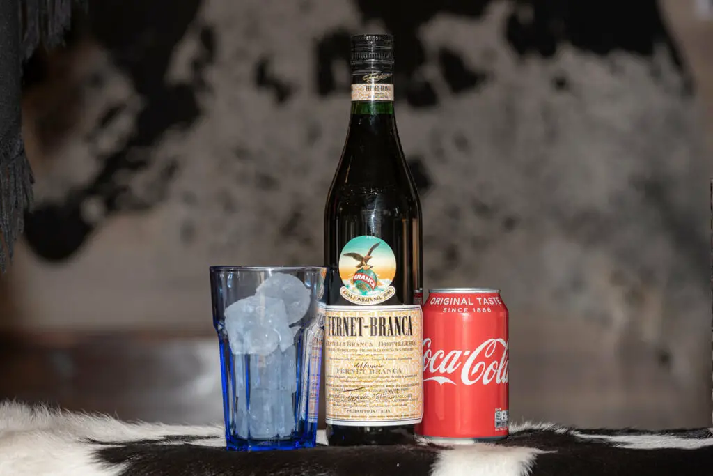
**Question:** Distance from camera to the coca-cola can at <466, 366>: does it exceed 3 m?
**Answer:** no

**Question:** What's the distance between the spot at <284, 282> and the black bottle cap at <372, 49>, in m?
**Answer:** 0.195 m

**Question:** Camera-to-spot at <268, 300> range, in m?
**Answer:** 0.995 m

**Question:** Estimate how far from the lens the blue drinking glass is. Give it in m.
**Answer:** 0.996 m

